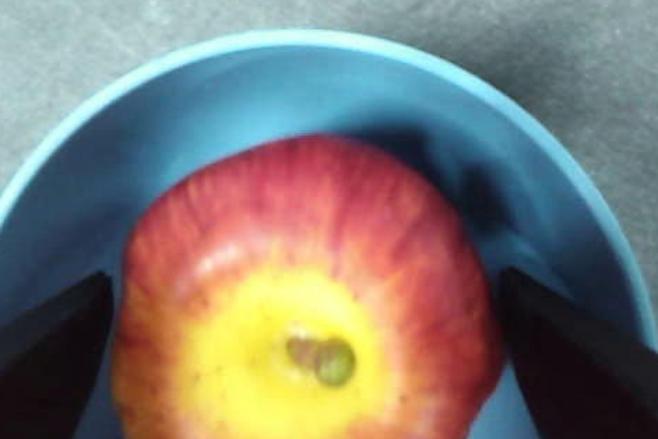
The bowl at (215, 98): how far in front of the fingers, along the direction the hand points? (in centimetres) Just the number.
1.8
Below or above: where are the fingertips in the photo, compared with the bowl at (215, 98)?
below
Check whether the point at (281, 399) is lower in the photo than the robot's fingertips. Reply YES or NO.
YES
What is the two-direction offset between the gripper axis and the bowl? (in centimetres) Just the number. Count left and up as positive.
(+1.9, +3.4)
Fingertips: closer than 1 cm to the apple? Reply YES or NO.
NO
